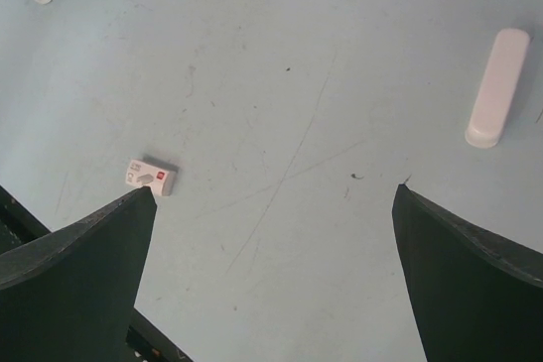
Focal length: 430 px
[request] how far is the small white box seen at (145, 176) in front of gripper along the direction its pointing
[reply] ~20.1 centimeters
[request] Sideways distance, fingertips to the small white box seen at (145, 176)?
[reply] Left 14.7 centimeters
